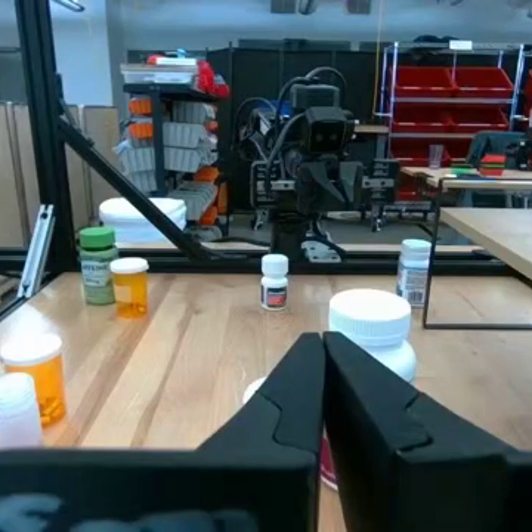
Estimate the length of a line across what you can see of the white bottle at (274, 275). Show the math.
Physical size ≈ 7.1 cm
Edge pixels: (274, 254), (274, 309)
Apparent size = 309 - 254 = 55 px
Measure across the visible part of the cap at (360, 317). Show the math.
Physical size ≈ 4.8 cm
Edge pixels: (328, 317), (410, 317)
Apparent size = 410 - 328 = 82 px
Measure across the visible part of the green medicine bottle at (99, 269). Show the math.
Physical size ≈ 9.9 cm
Edge pixels: (99, 228), (99, 303)
Apparent size = 303 - 228 = 75 px
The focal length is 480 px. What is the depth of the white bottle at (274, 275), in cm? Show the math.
Distance from the camera = focal length · physical size / apparent size = 480 · 7.1 / 55 = 62.0 cm
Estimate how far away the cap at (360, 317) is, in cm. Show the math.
Distance from the camera = focal length · physical size / apparent size = 480 · 4.8 / 82 = 28.1 cm
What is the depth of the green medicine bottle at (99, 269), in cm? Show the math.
Distance from the camera = focal length · physical size / apparent size = 480 · 9.9 / 75 = 63.4 cm
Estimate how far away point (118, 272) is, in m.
0.57
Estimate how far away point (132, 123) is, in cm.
275.0
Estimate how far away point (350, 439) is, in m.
0.08
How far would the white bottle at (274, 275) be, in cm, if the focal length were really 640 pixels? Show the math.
Distance from the camera = focal length · physical size / apparent size = 640 · 7.1 / 55 = 82.6 cm
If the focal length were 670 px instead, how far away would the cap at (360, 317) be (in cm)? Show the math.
Distance from the camera = focal length · physical size / apparent size = 670 · 4.8 / 82 = 39.2 cm
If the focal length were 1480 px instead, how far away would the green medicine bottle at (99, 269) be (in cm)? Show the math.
Distance from the camera = focal length · physical size / apparent size = 1480 · 9.9 / 75 = 195.4 cm
